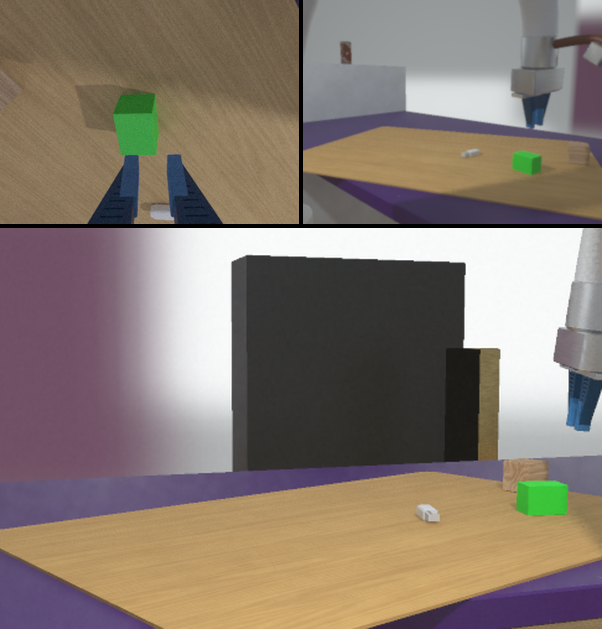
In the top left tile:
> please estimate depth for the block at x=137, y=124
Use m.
Approx. 0.207 meters
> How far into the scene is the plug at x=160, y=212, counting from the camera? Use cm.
Approx. 29.5 centimeters
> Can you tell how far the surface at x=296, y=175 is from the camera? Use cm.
Approx. 26.0 centimeters
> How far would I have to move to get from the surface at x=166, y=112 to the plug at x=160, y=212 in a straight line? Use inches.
Approx. 5.1 inches
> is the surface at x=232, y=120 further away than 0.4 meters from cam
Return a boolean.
False
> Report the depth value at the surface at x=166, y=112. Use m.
Approx. 0.236 meters
